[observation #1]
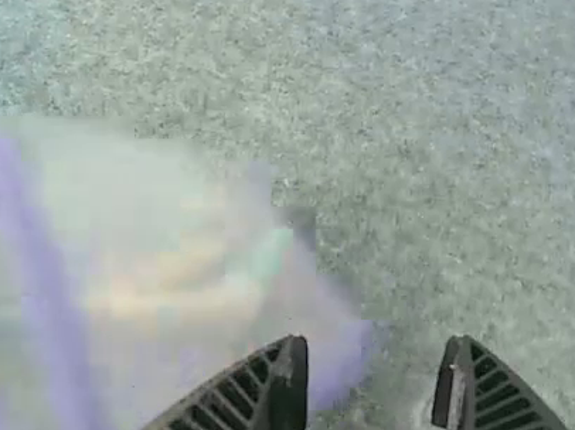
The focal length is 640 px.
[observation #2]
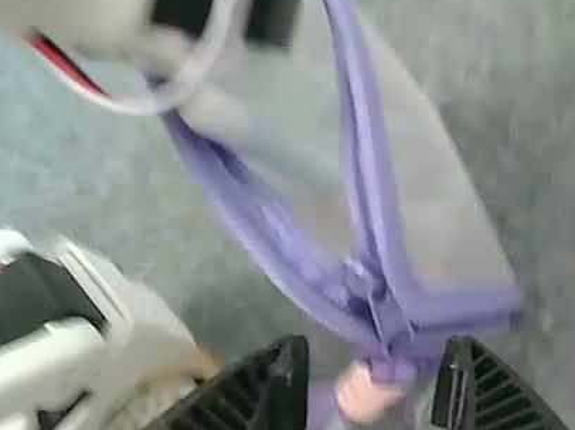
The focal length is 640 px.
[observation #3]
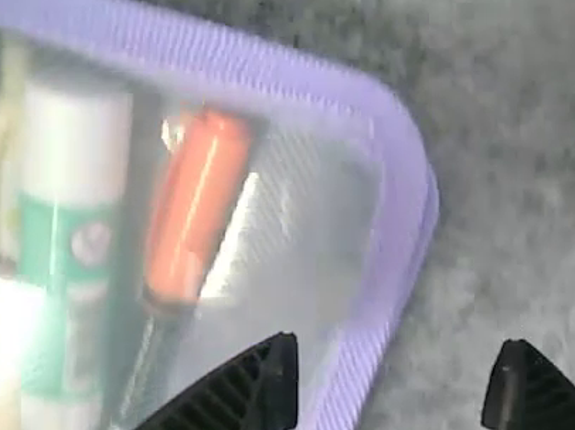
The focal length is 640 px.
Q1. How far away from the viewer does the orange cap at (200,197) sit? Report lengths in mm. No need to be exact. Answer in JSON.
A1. {"answer_mm": 150}

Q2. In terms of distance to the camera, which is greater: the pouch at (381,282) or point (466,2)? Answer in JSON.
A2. {"answer": "pouch at (381,282)"}

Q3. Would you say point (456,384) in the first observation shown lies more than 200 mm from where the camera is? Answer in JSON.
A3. {"answer": false}

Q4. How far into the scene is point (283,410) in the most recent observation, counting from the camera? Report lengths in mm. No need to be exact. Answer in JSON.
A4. {"answer_mm": 121}

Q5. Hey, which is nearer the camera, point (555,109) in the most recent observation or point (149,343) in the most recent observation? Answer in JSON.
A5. {"answer": "point (555,109) in the most recent observation"}

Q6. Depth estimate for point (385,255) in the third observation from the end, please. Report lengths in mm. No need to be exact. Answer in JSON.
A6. {"answer_mm": 369}

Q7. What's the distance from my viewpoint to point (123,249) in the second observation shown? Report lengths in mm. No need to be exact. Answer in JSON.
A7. {"answer_mm": 355}

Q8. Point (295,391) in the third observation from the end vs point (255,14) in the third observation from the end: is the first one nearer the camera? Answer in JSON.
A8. {"answer": true}

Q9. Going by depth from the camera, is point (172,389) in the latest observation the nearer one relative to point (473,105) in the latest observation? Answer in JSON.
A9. {"answer": false}

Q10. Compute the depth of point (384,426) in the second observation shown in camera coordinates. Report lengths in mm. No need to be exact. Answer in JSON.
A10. {"answer_mm": 296}

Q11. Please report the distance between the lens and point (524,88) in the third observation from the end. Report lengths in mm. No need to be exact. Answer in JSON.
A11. {"answer_mm": 424}

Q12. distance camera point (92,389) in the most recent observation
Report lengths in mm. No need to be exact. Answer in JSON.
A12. {"answer_mm": 174}

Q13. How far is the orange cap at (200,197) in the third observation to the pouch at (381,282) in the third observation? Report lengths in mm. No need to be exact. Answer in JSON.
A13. {"answer_mm": 48}

